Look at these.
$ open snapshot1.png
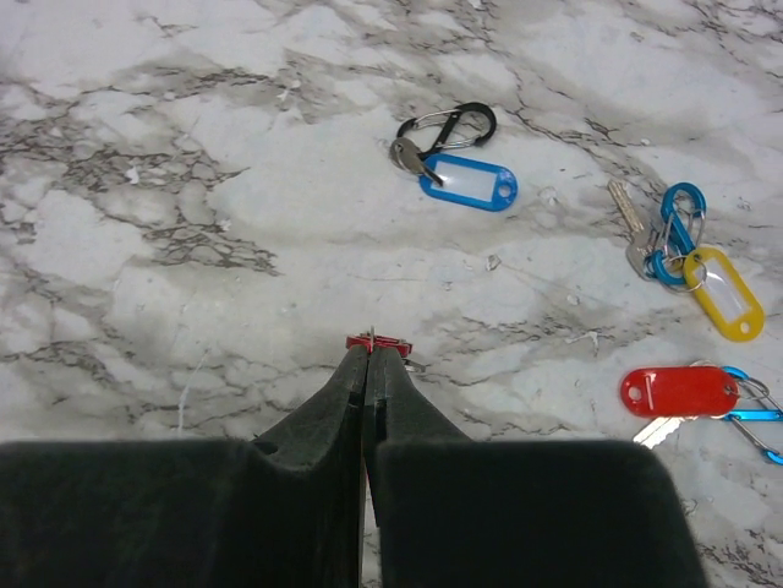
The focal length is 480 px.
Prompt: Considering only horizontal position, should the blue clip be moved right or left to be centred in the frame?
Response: left

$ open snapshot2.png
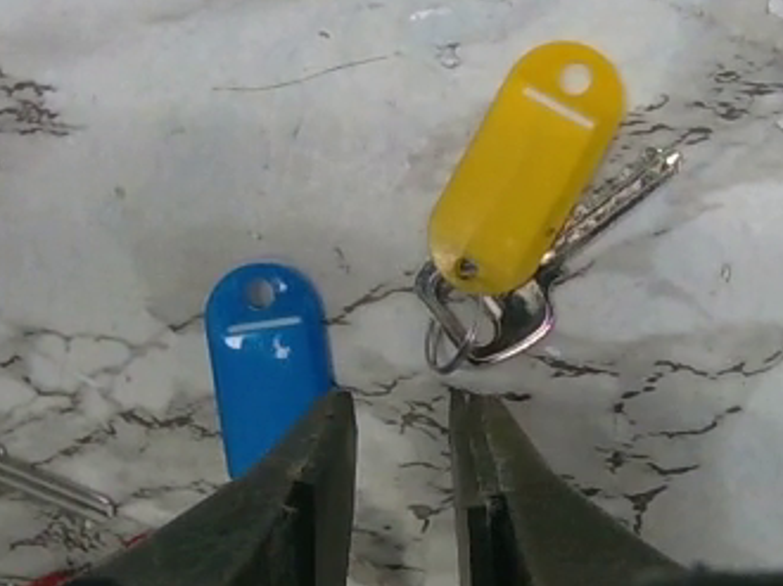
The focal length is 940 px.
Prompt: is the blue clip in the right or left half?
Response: left

